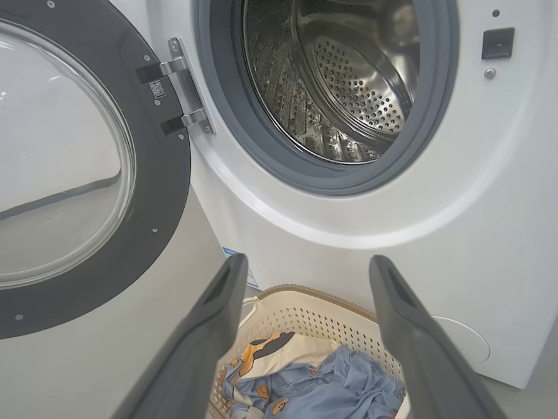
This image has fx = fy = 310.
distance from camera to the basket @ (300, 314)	55.4 cm
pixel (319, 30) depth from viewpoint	69.9 cm
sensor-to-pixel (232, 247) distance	67.5 cm
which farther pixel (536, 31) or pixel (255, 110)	pixel (255, 110)
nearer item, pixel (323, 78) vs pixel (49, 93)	pixel (49, 93)
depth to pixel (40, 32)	37.8 cm
